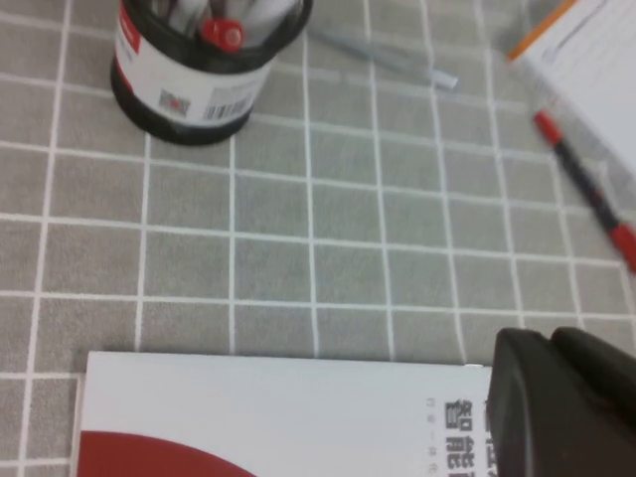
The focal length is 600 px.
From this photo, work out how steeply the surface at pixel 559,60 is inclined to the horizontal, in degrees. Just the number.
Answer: 1
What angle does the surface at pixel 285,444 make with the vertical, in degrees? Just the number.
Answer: 89
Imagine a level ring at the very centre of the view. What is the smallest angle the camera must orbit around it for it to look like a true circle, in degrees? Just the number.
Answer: 28
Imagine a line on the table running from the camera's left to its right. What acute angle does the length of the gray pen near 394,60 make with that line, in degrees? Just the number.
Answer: 10
